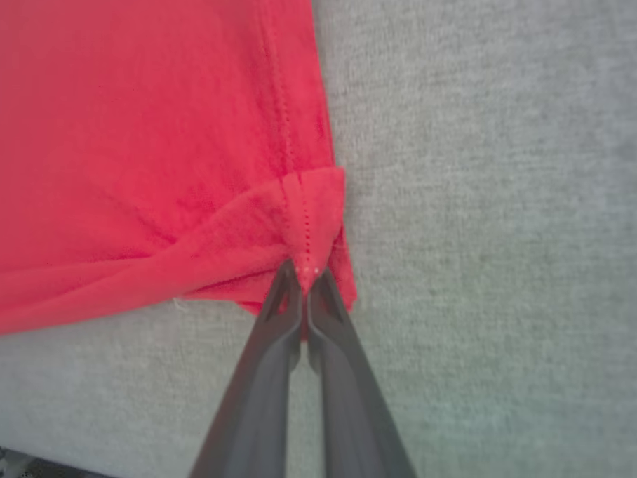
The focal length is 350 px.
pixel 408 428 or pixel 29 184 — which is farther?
pixel 29 184

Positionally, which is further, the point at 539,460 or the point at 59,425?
the point at 59,425

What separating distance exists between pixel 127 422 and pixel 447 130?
0.511ft

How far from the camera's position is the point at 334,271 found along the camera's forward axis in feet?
0.336

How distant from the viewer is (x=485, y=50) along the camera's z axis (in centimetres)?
9.5

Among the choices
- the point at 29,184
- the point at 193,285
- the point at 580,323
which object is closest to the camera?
the point at 580,323

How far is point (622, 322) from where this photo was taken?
0.086 meters

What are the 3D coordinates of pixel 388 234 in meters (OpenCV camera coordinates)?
(0.020, -0.001, 0.099)

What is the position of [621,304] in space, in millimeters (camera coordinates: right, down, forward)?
(72, 16, 86)

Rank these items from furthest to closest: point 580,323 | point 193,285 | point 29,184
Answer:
point 29,184 → point 193,285 → point 580,323

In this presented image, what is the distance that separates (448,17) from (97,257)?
0.142 m

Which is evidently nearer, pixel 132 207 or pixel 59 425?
pixel 132 207

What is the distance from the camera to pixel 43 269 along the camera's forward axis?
132 millimetres

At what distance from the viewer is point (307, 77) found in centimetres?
10.3

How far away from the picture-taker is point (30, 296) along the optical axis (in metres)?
0.135

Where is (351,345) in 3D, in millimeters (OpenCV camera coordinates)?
(7, 22, 73)

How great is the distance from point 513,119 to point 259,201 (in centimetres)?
7.1

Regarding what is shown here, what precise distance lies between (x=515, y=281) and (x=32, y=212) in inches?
6.95

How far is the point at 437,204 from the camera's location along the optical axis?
9.6cm

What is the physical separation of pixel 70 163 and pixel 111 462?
12.6 cm

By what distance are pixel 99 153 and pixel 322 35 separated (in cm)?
9.2

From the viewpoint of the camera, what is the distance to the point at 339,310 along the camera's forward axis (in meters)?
0.082

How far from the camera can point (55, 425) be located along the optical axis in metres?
0.144
